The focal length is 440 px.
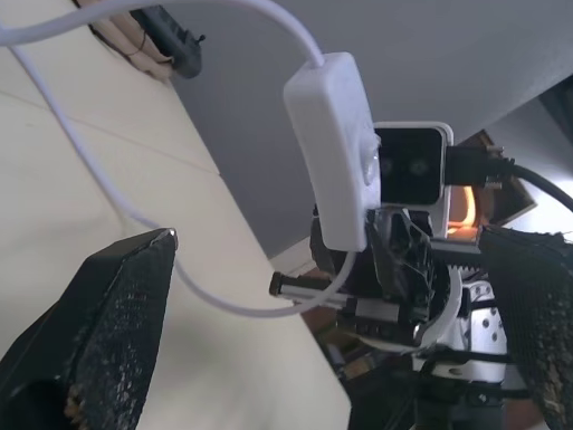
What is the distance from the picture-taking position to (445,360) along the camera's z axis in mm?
277

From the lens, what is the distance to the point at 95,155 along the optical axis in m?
0.350

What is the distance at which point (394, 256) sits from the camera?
0.466 feet

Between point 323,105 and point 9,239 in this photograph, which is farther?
point 9,239

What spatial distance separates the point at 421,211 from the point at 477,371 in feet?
0.406

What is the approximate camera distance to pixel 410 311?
0.173 metres

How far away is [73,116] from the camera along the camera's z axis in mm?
351

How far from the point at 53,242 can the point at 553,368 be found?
0.831ft

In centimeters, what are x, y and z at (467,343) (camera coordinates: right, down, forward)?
(11.2, 8.0, 27.3)

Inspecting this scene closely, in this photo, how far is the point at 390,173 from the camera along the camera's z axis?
223 mm

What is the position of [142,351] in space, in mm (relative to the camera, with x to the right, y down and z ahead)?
(-26, 25, 81)

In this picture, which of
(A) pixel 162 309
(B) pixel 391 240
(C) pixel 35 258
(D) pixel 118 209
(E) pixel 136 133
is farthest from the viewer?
(E) pixel 136 133

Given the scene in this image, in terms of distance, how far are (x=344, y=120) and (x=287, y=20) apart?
0.091ft

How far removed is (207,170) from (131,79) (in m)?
0.165

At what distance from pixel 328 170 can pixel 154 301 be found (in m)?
0.054

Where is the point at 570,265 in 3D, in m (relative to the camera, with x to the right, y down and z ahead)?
(0.046, 0.008, 0.070)

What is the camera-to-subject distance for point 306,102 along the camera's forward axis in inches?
4.05

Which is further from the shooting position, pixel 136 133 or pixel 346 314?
pixel 136 133

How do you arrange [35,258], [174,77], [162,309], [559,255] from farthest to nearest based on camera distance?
[174,77]
[35,258]
[162,309]
[559,255]

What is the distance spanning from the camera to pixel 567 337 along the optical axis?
0.070m

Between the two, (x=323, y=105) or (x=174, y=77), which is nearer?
(x=323, y=105)

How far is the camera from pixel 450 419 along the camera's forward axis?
0.905ft

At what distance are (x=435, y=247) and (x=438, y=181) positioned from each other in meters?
0.038
